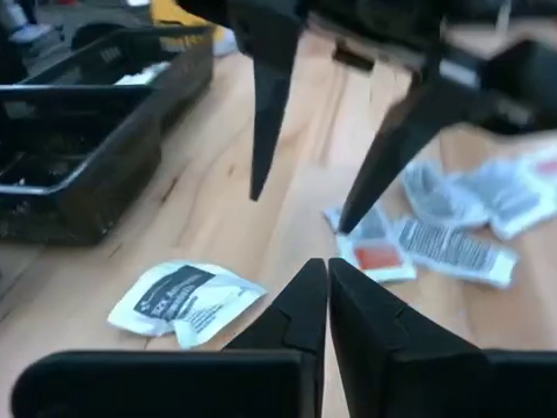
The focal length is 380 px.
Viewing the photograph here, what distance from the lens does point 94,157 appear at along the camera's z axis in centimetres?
19.2

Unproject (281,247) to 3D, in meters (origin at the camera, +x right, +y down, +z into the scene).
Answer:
(0.002, 0.021, 0.203)

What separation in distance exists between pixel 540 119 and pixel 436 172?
0.09 metres

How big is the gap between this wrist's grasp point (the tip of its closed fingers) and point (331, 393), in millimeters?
60

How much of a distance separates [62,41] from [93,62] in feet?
13.61

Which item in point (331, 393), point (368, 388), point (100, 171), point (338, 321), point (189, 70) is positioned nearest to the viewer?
point (368, 388)

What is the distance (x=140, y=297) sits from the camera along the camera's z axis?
0.612 feet

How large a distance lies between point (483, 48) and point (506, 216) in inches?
10.97

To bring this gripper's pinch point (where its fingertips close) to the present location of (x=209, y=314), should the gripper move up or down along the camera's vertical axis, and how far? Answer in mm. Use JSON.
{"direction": "down", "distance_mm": 29}

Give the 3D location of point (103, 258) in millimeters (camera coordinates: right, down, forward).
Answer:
(-97, 28, 212)

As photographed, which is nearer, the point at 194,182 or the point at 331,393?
the point at 331,393

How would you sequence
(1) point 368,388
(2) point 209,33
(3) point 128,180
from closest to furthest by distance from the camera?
(1) point 368,388, (3) point 128,180, (2) point 209,33

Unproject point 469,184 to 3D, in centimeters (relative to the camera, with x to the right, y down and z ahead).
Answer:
(11.3, -1.5, 21.8)

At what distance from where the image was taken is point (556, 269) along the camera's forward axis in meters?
0.17

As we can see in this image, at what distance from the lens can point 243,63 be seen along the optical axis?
1.411 ft

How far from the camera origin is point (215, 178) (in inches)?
10.28

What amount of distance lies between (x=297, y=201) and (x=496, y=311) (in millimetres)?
121

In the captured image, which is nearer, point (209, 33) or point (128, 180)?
point (128, 180)

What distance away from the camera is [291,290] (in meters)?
0.08

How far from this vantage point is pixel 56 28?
380.6 centimetres

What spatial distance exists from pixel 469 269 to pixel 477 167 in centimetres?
9.2

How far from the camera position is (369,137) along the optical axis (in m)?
0.28

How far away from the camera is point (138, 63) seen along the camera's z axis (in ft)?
1.32

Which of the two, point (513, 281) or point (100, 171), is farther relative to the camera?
point (100, 171)

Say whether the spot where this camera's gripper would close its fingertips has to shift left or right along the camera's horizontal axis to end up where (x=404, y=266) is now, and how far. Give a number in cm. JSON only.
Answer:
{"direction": "right", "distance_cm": 4.7}

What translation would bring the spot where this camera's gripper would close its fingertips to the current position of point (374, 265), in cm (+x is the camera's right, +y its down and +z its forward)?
(3.2, 0.7, 7.3)

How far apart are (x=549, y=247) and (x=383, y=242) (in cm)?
8.2
